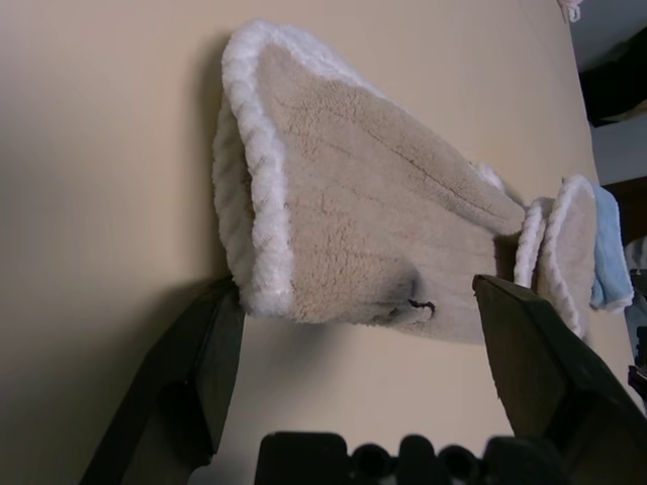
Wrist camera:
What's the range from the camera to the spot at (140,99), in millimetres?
113

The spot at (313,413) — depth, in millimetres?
142

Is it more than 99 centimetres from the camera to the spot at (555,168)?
no

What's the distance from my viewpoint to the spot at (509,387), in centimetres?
9.6

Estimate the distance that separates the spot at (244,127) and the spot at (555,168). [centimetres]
52.8

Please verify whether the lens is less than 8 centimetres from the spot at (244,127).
no

